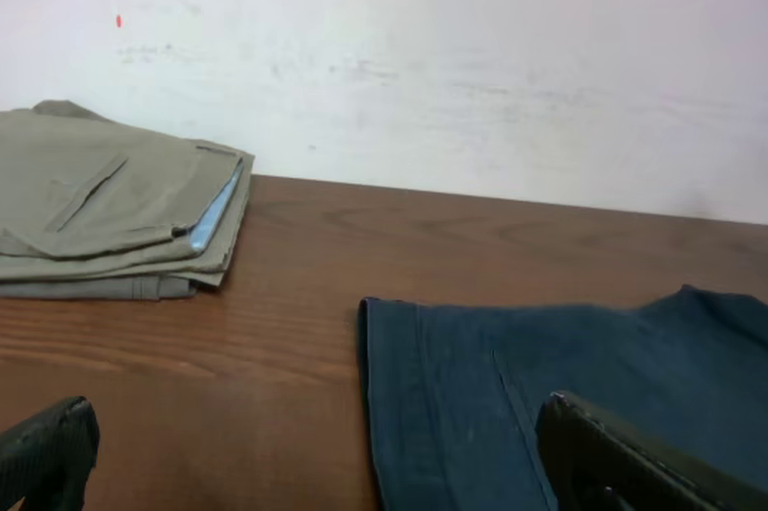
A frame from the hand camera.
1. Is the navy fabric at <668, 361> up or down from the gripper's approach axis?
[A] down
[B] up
A
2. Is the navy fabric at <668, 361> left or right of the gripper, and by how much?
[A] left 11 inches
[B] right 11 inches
B
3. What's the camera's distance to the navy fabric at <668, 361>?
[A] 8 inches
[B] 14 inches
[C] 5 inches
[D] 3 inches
B
